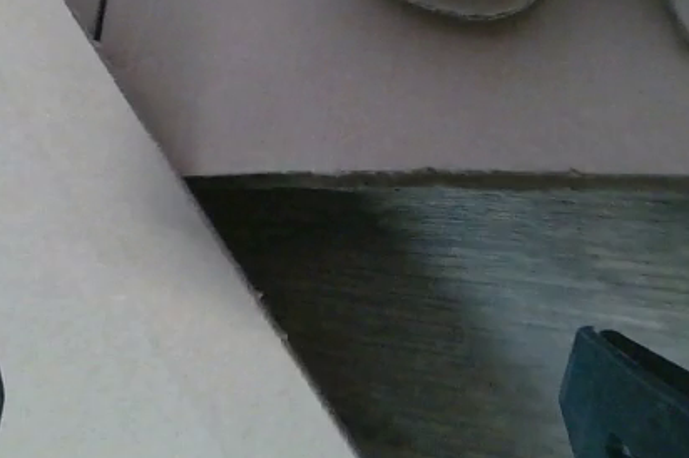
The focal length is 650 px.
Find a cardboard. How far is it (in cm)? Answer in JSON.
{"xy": [261, 62], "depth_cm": 12.5}
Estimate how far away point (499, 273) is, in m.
0.134
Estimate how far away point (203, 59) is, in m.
0.133
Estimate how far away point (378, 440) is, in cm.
14.4
